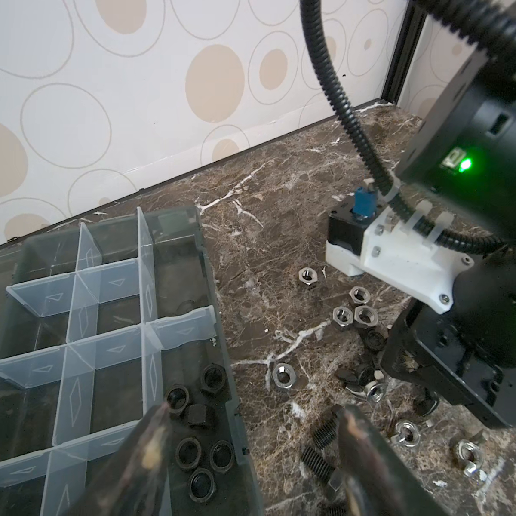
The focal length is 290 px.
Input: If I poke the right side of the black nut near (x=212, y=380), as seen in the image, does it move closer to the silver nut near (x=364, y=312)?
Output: no
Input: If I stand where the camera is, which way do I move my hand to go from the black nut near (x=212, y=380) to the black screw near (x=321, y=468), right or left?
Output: right
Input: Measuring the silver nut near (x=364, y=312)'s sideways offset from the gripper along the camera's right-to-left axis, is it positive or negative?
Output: negative
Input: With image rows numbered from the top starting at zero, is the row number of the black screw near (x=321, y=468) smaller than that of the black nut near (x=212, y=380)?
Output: no
